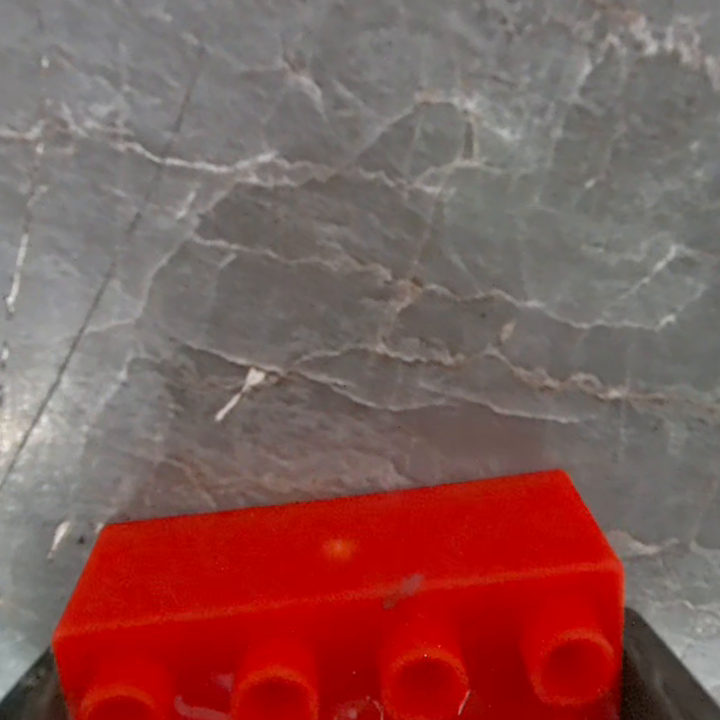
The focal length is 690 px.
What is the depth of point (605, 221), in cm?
8.6
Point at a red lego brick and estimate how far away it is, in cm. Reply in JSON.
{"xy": [325, 666], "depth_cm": 7.5}
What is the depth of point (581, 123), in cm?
8.3
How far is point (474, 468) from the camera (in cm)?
9.3
